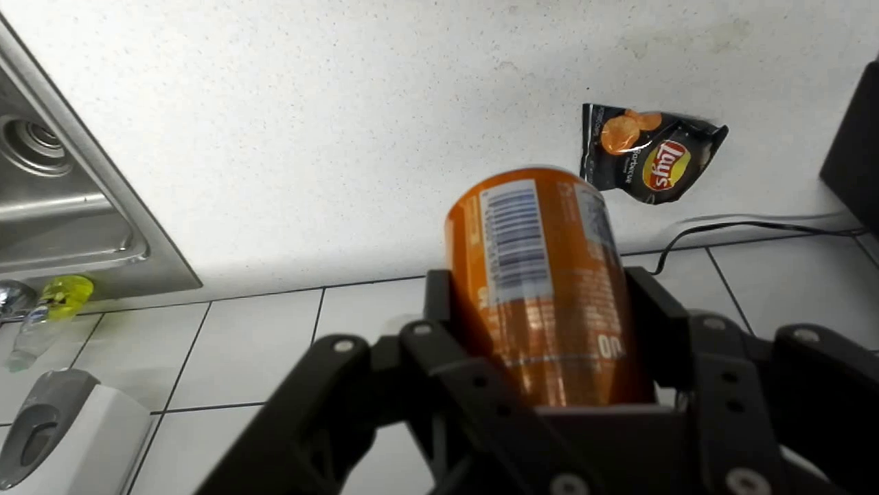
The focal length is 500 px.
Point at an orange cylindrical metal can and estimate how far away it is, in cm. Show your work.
Location: (539, 289)
Opposite edges: (462, 313), (621, 275)
Apparent size = sqrt((621 - 462)^2 + (313 - 275)^2) = 163 px
Real size ≈ 4.7 cm
Depth = focal length * real size / apparent size = 500 * 4.7 / 163 = 14.4 cm
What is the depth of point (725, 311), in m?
0.686
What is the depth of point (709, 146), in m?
0.588
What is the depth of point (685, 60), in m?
0.564
